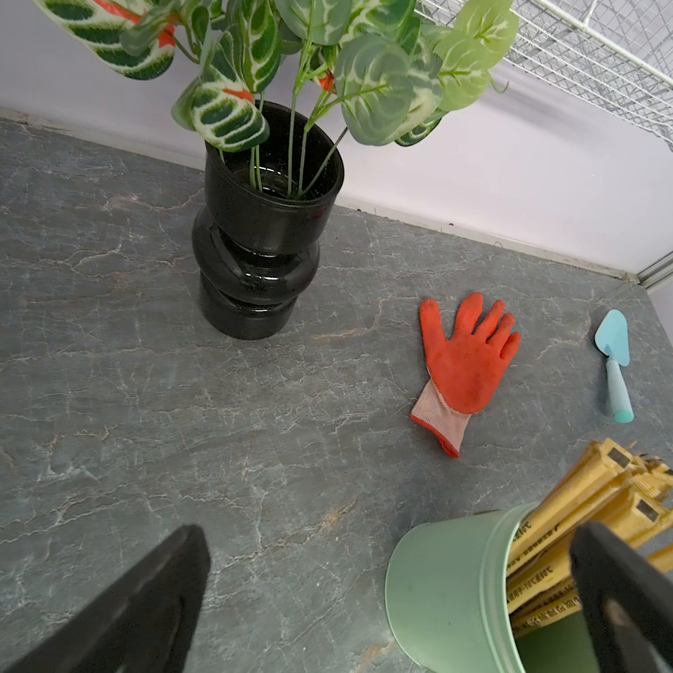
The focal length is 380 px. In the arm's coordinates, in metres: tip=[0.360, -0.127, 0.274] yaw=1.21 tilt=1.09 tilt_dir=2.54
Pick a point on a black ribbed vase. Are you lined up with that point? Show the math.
Black ribbed vase: at (256, 232)
Where the gripper would land if it went straight down: (243, 575)
Error right in the image ≈ -0.047 m (measured parallel to the ground, though from here the point appears right of the landing spot)
Error up in the image ≈ 0.183 m
Image right, in the arm's axes = (cos(yaw), sin(yaw)) = (cos(1.21), sin(1.21)) = (0.353, 0.936)
Image up, in the arm's axes = (-sin(yaw), cos(yaw)) = (-0.936, 0.353)
Move = error right * image right + error up * image up = -0.047 * (0.353, 0.936) + 0.183 * (-0.936, 0.353) = (-0.188, 0.021) m
New position = tip + move = (0.360, -0.127) + (-0.188, 0.021) = (0.172, -0.106) m
Distance to move = sqrt((-0.188)^2 + 0.021^2) = 0.189 m
Lined up (within 0.02 m)? 0.189 >= 0.02, so no
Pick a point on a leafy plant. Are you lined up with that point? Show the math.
Leafy plant: at (401, 71)
Where the gripper would land if it went straight down: (243, 575)
Error right in the image ≈ 0.005 m
Error up in the image ≈ 0.204 m
Image right, in the arm's axes = (cos(yaw), sin(yaw)) = (cos(1.21), sin(1.21)) = (0.353, 0.936)
Image up, in the arm's axes = (-sin(yaw), cos(yaw)) = (-0.936, 0.353)
Move = error right * image right + error up * image up = 0.005 * (0.353, 0.936) + 0.204 * (-0.936, 0.353) = (-0.189, 0.077) m
New position = tip + move = (0.360, -0.127) + (-0.189, 0.077) = (0.171, -0.050) m
Distance to move = sqrt((-0.189)^2 + 0.077^2) = 0.204 m
Lined up (within 0.02 m)? 0.204 >= 0.02, so no
